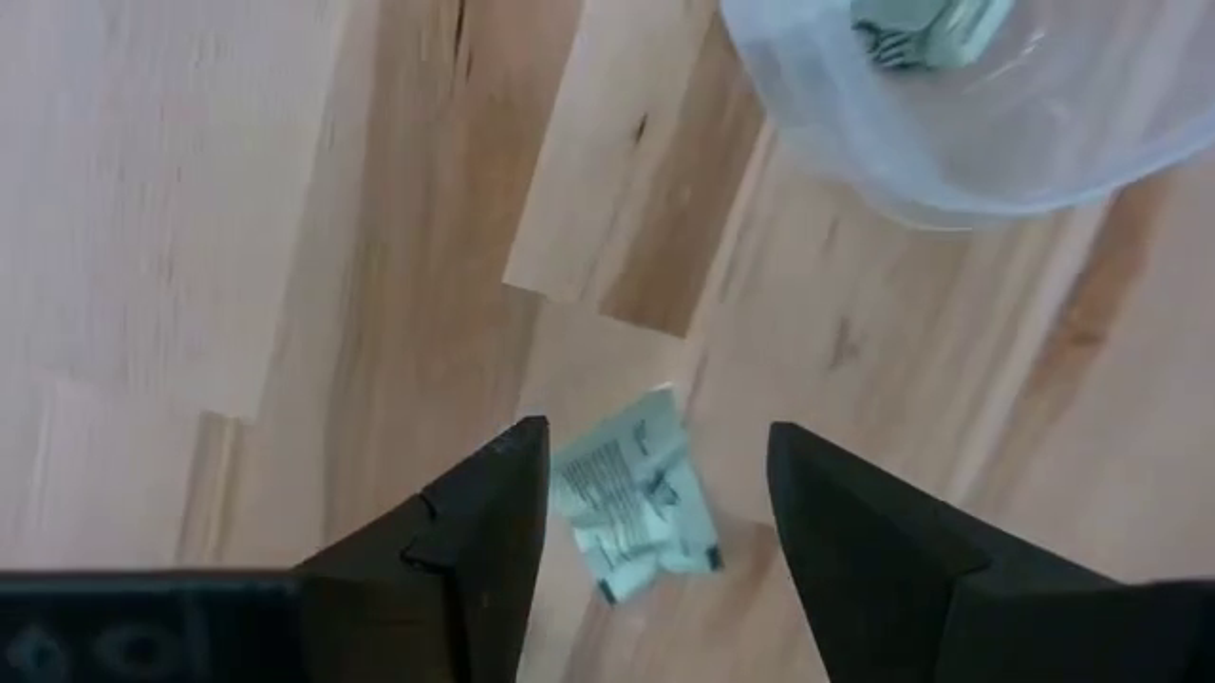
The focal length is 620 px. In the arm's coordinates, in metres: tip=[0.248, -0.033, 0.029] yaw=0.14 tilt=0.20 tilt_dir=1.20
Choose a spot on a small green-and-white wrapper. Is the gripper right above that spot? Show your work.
Small green-and-white wrapper: at (627, 494)
Spot straight below the gripper: (636, 394)
Gap right in the picture ≈ -0.002 m
Gap up in the picture ≈ -0.027 m
Picture right, in the arm's axes = (cos(yaw), sin(yaw)) = (cos(0.14), sin(0.14)) = (0.990, 0.140)
Picture up, in the arm's axes = (-sin(yaw), cos(yaw)) = (-0.140, 0.990)
Move = gap right × picture right + gap up × picture up = -0.002 × (0.990, 0.140) + (-0.027) × (-0.140, 0.990) = (0.002, -0.027) m
New position = tip + move = (0.248, -0.033) + (0.002, -0.027) = (0.250, -0.060) m
Distance to move = √(0.002² + (-0.027)²) = 0.027 m
Lined up (within 0.02 m)? 0.027 ≥ 0.02, so no
